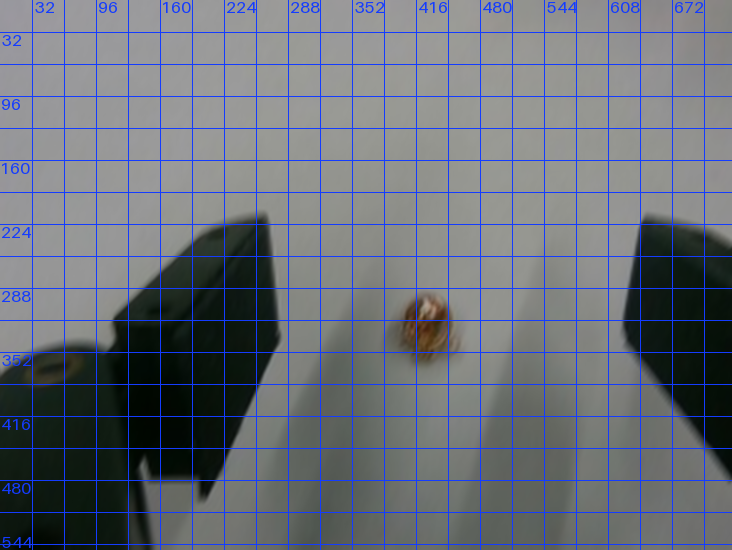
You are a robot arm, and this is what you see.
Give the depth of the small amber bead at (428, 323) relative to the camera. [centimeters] 12.4
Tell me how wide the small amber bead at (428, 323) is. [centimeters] 1.1
